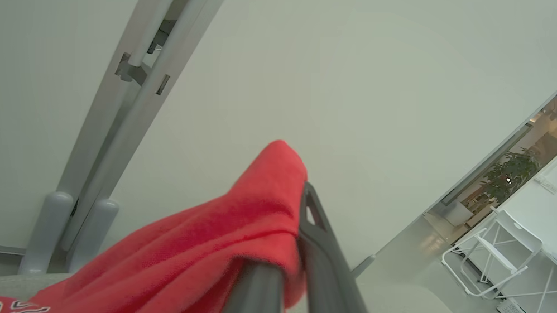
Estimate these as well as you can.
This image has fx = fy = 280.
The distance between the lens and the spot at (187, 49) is 387 millimeters.
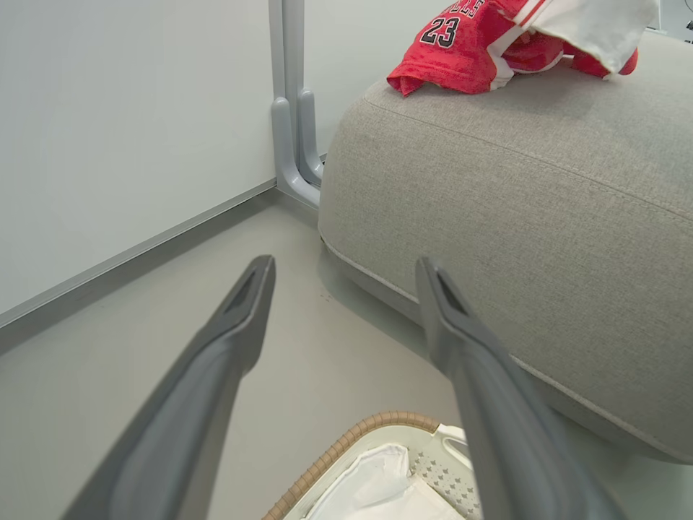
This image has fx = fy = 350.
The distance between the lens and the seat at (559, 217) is 333 millimeters.
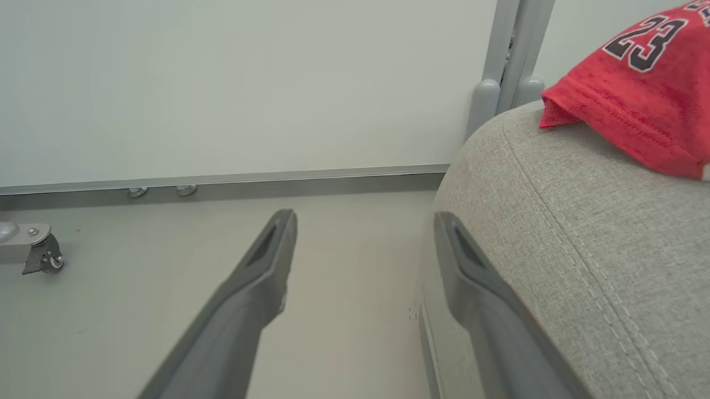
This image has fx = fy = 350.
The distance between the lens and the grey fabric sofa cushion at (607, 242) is 165 millimeters.
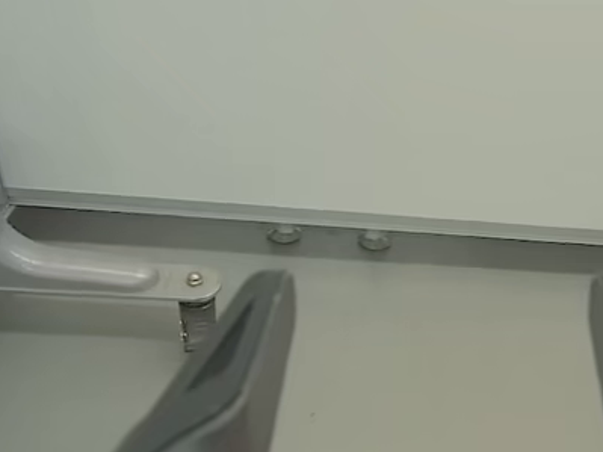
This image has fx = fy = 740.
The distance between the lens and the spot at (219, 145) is 750 millimeters.
